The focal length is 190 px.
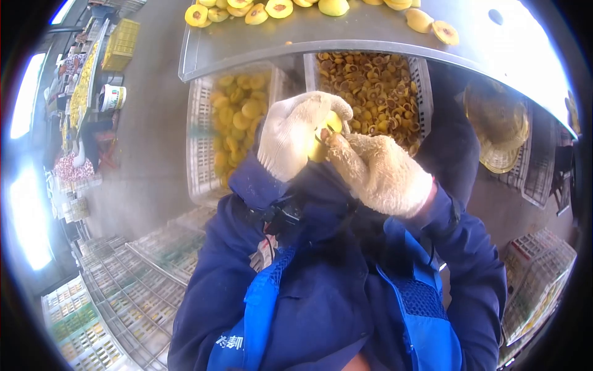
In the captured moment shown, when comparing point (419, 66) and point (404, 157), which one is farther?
point (419, 66)

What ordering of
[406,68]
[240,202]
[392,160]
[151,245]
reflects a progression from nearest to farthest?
[392,160]
[240,202]
[406,68]
[151,245]

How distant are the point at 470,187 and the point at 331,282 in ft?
1.213

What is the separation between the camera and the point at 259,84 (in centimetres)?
62.2

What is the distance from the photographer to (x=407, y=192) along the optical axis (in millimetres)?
182

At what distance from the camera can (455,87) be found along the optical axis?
20.71 inches

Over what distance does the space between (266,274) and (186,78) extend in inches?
19.28

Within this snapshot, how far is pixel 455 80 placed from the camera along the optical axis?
1.702 feet

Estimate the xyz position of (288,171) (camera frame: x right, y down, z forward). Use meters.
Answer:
(-0.009, -0.012, 0.217)

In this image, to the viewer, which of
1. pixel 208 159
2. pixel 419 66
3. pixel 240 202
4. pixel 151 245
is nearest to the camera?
pixel 240 202

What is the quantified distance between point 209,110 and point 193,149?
18.4 cm

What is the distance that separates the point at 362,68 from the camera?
0.521 metres

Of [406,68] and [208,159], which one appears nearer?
[406,68]

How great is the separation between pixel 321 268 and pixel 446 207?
0.652 feet

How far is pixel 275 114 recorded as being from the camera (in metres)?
0.203

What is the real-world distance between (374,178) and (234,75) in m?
0.686

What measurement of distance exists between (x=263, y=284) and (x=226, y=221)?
0.110 m

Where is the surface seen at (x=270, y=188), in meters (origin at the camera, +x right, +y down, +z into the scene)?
(-0.032, 0.008, 0.235)

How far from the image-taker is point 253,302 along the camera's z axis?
0.604ft

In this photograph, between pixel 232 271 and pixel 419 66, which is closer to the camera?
pixel 232 271

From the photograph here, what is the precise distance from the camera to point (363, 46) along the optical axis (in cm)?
27.3

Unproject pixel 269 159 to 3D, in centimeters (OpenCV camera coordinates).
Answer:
(-3.0, -2.6, 21.2)

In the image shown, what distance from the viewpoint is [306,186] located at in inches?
15.07
